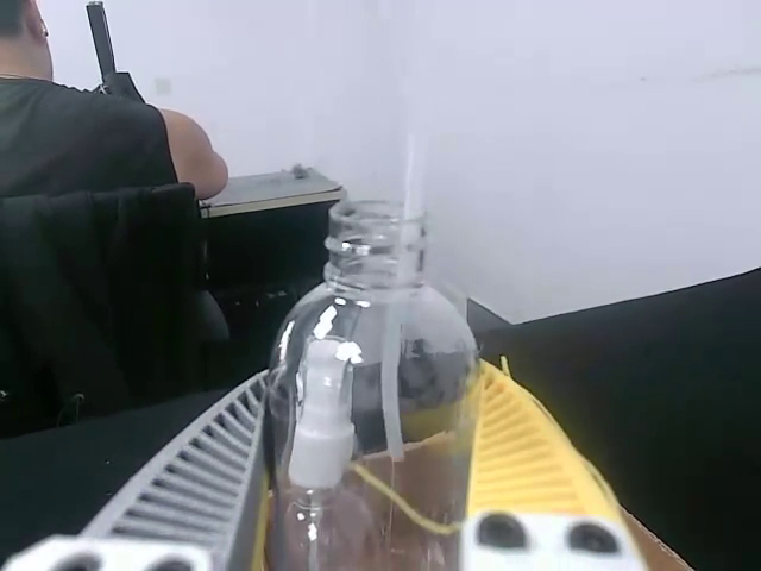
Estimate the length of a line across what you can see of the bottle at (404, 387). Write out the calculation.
Physical span ≈ 4.1 cm
Edge pixels: (271, 372), (477, 396)
Span in pixels = √((477 − 271)² + (396 − 372)²) = 207 px
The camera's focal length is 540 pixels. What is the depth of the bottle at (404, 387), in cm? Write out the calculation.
Distance from the camera = focal length × physical span / span in pixels = 540 × 4.1 / 207 = 10.7 cm
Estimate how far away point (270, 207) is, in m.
1.574
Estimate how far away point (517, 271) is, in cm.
134.2
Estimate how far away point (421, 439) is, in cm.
10.2
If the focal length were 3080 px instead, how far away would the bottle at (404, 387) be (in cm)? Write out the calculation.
Distance from the camera = focal length × physical span / span in pixels = 3080 × 4.1 / 207 = 61.0 cm
